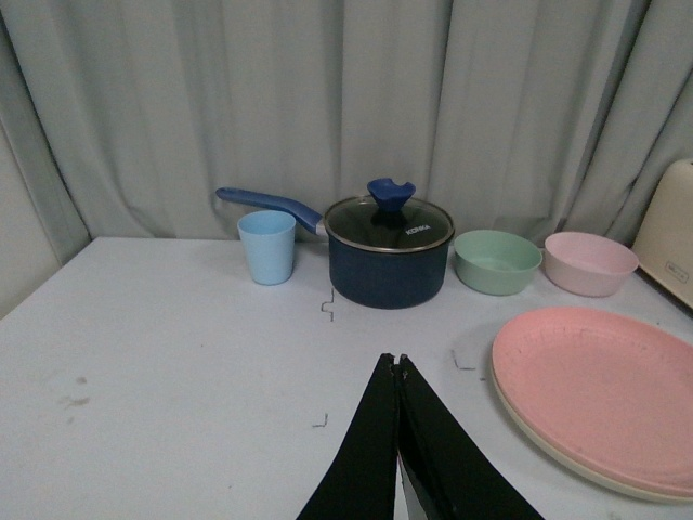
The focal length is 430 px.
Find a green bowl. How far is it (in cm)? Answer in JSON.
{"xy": [501, 251], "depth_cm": 64.3}
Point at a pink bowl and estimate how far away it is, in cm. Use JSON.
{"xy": [602, 275], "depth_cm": 55.3}
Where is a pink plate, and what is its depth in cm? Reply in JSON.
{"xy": [596, 384], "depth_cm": 43.2}
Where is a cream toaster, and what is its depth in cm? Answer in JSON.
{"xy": [663, 246], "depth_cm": 58.5}
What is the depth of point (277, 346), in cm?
48.9
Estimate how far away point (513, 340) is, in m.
0.47
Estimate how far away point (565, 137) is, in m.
0.58
